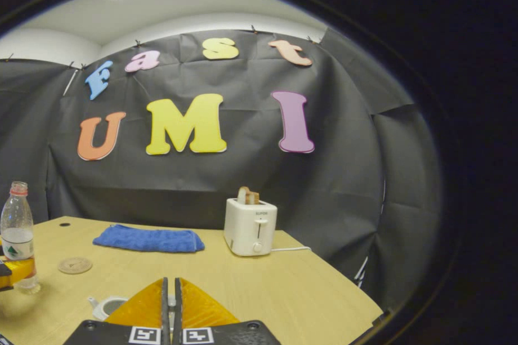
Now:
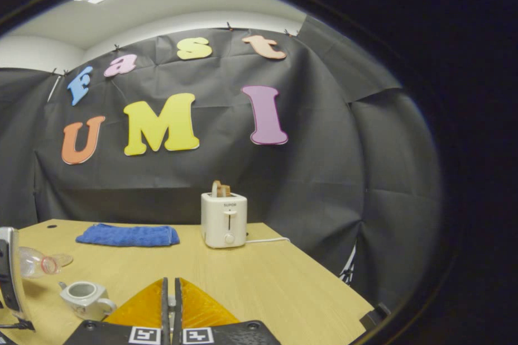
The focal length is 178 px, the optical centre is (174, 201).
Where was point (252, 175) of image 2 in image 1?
[277, 182]
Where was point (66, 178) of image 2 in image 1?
[81, 175]
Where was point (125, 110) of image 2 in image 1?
[149, 107]
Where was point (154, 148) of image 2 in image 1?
[179, 148]
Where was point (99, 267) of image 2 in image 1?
[122, 275]
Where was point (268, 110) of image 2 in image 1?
[296, 117]
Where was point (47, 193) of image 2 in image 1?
[59, 189]
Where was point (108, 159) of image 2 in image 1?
[128, 157]
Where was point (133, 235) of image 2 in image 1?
[155, 239]
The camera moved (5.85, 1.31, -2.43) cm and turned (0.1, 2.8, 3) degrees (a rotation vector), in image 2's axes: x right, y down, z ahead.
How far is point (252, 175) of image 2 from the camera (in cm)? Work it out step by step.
Match in image 1: (277, 182)
Lens distortion: too large to triangulate
Depth by eye: about 64.0 cm
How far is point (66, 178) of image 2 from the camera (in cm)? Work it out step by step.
Match in image 1: (81, 175)
Lens distortion: too large to triangulate
Depth by eye: about 88.4 cm
